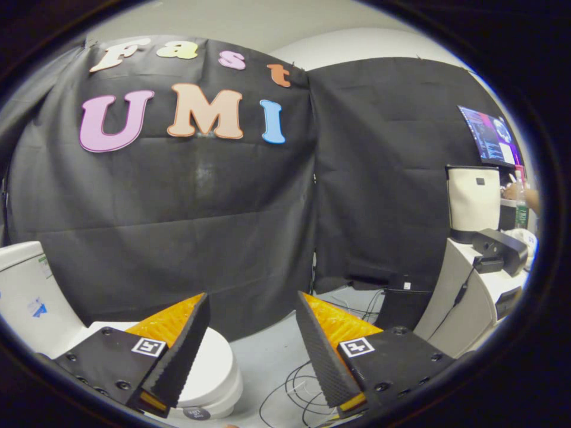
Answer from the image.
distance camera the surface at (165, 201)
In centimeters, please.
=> About 61.8 cm.
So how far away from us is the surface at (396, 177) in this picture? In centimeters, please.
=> About 104.7 cm.
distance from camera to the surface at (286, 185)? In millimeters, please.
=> About 1027 mm.
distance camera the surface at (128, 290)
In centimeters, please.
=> About 49.6 cm.
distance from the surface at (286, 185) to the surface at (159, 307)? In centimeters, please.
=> About 90.4 cm.
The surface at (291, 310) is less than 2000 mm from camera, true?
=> Yes.
